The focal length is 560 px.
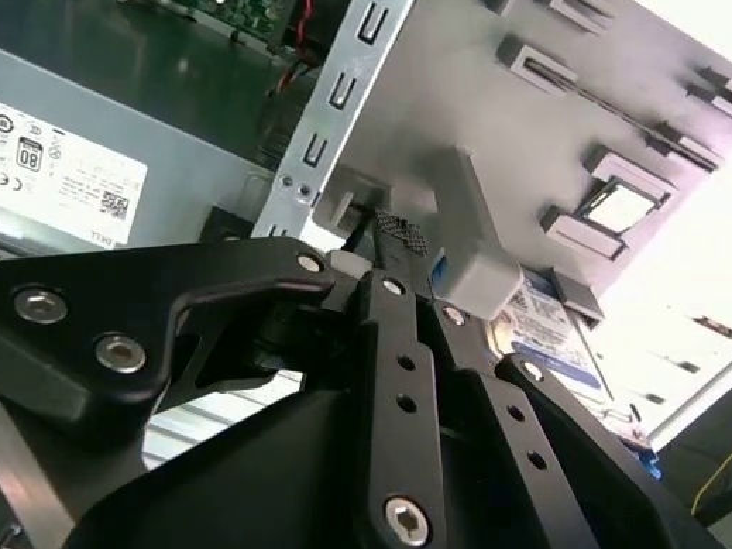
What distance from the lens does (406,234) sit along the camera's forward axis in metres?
0.157

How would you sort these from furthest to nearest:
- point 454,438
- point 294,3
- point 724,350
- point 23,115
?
point 724,350, point 23,115, point 294,3, point 454,438

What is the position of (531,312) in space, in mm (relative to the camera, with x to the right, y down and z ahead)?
(100, 23, 344)

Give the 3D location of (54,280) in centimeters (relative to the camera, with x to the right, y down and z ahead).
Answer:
(-4.4, 0.1, 7.7)

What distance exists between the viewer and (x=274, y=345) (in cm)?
10.7

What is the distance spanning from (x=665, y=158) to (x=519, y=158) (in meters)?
0.091

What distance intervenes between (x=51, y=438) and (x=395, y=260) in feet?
0.292

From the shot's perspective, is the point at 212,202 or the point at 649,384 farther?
the point at 649,384

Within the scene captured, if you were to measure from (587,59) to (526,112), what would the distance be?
4.3cm

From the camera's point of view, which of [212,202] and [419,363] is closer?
[419,363]

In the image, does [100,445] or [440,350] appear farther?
[440,350]

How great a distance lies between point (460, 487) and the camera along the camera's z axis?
8.3 cm

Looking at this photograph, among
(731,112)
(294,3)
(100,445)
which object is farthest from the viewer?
(731,112)

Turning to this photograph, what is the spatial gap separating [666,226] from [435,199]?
164 mm

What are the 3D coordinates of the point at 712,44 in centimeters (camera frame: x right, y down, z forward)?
(20.3, -13.4, 33.0)

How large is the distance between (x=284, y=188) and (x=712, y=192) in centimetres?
32.0

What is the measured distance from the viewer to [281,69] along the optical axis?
0.315 m

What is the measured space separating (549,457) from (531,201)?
30.8 centimetres

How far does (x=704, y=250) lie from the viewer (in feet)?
1.320

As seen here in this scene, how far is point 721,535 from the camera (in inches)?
72.20

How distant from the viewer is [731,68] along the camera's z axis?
0.329 meters

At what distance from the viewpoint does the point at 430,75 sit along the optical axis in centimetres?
33.6

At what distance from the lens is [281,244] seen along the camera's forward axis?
11.4cm
